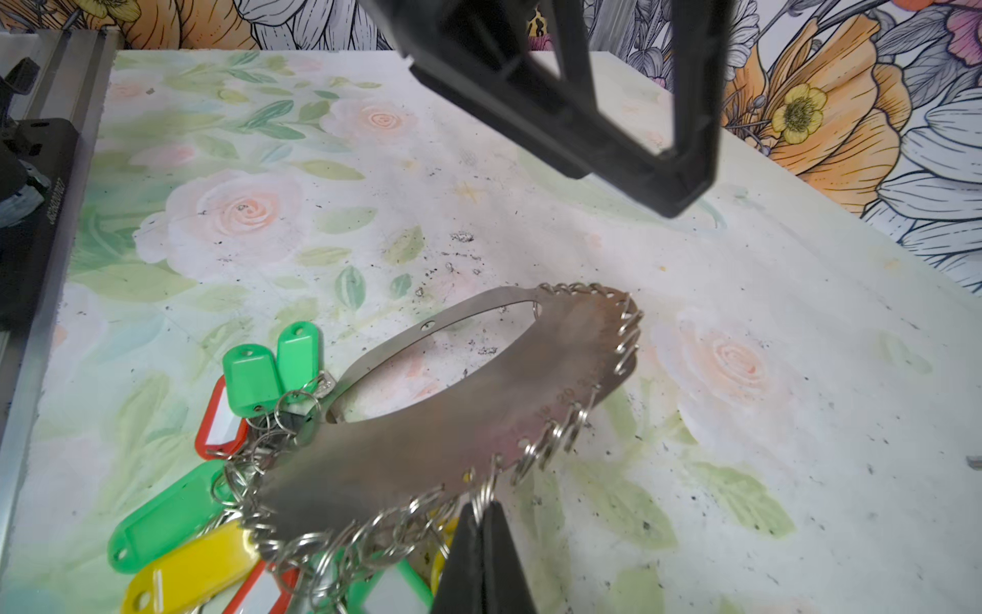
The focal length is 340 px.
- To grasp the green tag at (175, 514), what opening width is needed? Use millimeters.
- 22mm.
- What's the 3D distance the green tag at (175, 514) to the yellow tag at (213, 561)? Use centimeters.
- 2.7cm.
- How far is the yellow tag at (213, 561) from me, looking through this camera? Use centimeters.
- 12.5cm.
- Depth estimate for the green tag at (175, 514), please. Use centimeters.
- 13.5cm.
